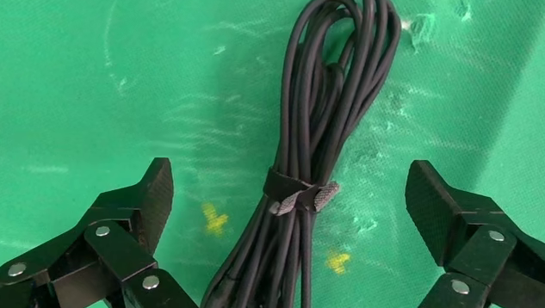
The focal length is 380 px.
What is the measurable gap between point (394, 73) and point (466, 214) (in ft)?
0.271

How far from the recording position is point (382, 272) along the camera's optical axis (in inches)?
7.66

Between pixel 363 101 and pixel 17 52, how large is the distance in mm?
165

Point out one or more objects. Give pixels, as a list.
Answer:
- bundled data cable (317,170)

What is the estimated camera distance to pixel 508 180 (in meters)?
0.185

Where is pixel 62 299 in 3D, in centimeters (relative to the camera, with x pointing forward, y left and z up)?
(9.9, 5.6, -3.9)

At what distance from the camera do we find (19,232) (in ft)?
0.628

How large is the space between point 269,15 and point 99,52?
8.3 centimetres

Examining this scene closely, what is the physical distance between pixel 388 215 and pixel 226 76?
0.347 ft

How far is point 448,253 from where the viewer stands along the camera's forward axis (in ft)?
0.415

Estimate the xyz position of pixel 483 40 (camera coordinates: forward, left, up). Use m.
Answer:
(0.174, -0.099, 0.053)

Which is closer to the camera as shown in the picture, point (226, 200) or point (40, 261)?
point (40, 261)

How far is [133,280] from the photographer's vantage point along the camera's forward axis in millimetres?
86

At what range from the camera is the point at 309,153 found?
16.5 centimetres

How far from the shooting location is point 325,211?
0.622 ft

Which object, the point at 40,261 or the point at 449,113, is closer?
the point at 40,261

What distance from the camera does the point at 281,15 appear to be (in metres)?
0.173
